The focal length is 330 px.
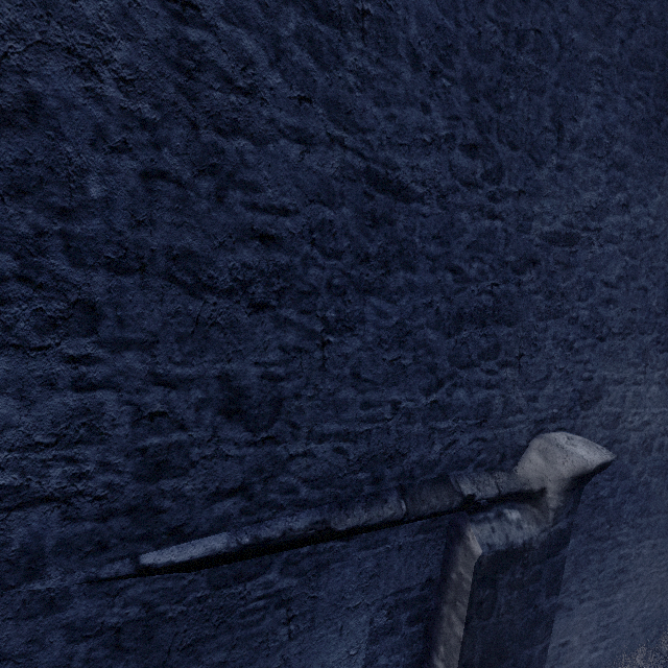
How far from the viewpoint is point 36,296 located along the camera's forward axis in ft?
4.58

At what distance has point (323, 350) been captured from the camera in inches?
81.4

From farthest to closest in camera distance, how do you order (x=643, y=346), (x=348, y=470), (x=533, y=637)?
1. (x=643, y=346)
2. (x=533, y=637)
3. (x=348, y=470)

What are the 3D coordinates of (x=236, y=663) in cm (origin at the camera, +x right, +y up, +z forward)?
(-62, -208, 211)

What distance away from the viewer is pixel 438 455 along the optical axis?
8.89 ft

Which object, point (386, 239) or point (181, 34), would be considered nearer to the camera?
point (181, 34)

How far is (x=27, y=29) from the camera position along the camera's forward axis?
4.20 ft

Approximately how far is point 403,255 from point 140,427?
1.84 metres

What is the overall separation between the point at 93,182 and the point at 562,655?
6095 millimetres

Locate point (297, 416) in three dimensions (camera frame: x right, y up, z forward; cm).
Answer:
(-22, -51, 205)

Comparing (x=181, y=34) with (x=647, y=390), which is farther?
(x=647, y=390)

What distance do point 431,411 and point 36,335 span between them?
7.91 feet

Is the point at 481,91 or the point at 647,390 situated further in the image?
the point at 647,390

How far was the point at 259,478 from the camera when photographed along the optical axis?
200 cm

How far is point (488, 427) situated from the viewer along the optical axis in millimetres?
2887

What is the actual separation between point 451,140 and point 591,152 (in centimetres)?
155

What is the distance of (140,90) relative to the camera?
1.47 m

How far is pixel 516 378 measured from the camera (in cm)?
292

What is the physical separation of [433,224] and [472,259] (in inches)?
18.3

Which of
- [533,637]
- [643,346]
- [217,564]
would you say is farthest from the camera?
[643,346]

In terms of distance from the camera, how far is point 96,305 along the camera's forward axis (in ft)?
4.91

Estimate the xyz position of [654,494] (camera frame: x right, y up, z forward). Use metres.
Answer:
(3.90, -1.95, 4.06)

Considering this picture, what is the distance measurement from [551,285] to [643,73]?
212 cm
